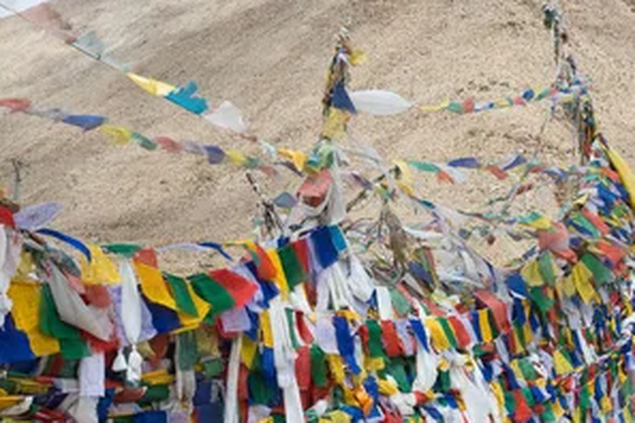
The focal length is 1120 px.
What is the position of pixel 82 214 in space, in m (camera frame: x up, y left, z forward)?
(-0.13, 9.46, 44.76)

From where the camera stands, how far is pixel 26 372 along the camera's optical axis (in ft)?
17.1

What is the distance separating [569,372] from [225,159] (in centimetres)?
446

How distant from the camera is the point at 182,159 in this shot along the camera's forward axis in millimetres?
47059

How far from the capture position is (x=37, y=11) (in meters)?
5.04

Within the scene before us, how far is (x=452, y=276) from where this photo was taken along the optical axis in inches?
361

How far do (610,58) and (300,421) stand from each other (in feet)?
149

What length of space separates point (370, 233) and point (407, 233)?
59.7 inches

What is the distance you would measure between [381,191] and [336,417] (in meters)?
2.08

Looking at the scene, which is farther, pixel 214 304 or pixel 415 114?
pixel 415 114

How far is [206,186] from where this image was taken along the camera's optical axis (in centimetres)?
4271

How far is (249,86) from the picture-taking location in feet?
175

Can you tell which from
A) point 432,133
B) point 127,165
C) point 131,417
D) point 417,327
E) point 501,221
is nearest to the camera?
point 131,417

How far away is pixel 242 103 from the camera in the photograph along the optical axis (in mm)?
51708

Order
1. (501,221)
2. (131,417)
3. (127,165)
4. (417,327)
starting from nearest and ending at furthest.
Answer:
(131,417) → (417,327) → (501,221) → (127,165)

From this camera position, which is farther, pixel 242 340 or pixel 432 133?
pixel 432 133

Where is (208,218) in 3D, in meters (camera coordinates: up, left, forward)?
(-0.26, 3.86, 39.55)

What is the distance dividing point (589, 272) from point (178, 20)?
207 ft

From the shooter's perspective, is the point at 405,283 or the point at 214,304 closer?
the point at 214,304

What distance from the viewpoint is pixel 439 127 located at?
134ft

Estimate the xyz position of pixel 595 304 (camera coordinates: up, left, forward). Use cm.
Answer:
(-87, -261, 1064)

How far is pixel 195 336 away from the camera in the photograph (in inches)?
239

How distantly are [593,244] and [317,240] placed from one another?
419 centimetres
